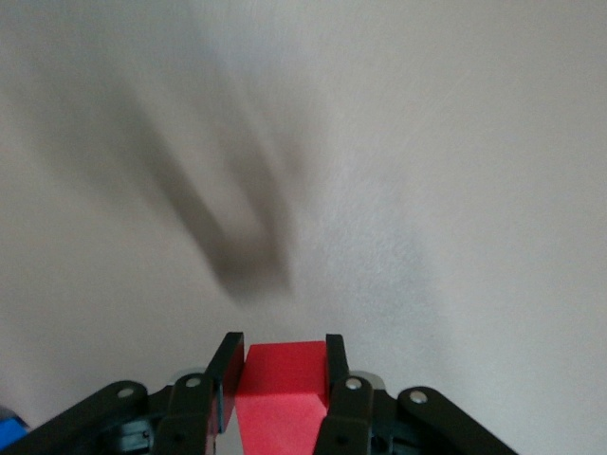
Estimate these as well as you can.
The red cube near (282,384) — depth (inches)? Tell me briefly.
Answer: 5.7in from the camera.
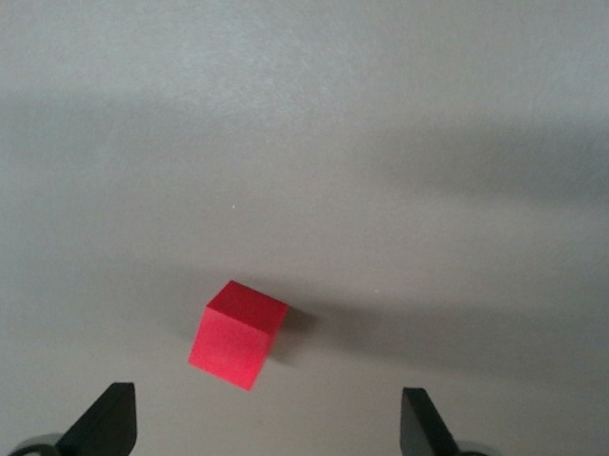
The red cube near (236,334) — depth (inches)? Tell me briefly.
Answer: 8.7in from the camera.
